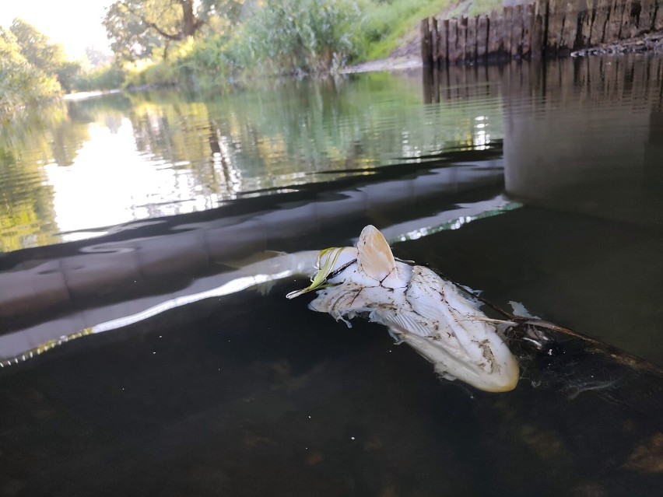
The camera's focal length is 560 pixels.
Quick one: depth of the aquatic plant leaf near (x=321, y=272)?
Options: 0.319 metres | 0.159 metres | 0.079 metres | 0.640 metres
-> 0.640 metres
